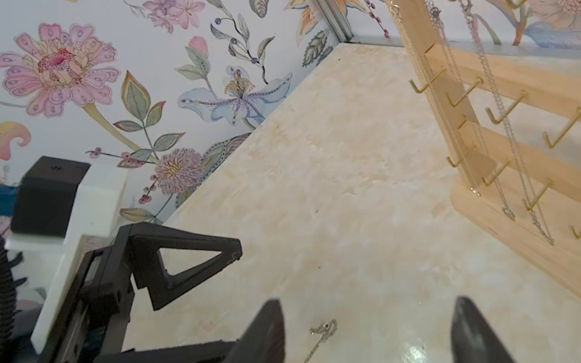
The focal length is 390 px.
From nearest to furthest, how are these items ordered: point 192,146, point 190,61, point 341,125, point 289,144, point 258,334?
point 258,334 → point 341,125 → point 289,144 → point 190,61 → point 192,146

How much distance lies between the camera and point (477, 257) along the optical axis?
1.254 feet

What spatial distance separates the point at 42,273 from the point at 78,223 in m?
0.04

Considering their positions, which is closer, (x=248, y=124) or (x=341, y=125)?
(x=341, y=125)

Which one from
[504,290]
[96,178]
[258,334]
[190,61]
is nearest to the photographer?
[258,334]

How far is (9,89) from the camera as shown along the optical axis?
675 mm

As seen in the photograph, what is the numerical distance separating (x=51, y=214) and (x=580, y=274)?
371mm

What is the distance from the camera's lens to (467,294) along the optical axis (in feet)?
1.21

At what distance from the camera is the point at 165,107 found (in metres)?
0.79

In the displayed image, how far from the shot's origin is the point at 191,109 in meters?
0.81

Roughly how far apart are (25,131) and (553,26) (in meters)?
0.81

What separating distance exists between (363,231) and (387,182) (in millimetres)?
72

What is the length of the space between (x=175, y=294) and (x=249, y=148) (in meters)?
0.47

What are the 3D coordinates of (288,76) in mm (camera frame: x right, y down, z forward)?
(-3, -226, 888)

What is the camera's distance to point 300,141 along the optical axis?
0.70 metres

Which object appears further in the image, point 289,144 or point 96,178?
point 289,144

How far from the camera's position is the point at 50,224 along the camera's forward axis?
0.764 ft

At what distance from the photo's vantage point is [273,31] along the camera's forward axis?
33.00 inches

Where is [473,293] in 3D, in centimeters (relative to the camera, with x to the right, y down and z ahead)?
(17.2, 9.7, 36.6)

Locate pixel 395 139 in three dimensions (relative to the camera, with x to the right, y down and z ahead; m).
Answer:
(0.154, -0.058, 0.559)

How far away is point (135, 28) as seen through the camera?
0.72 m

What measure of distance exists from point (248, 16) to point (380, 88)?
0.33m
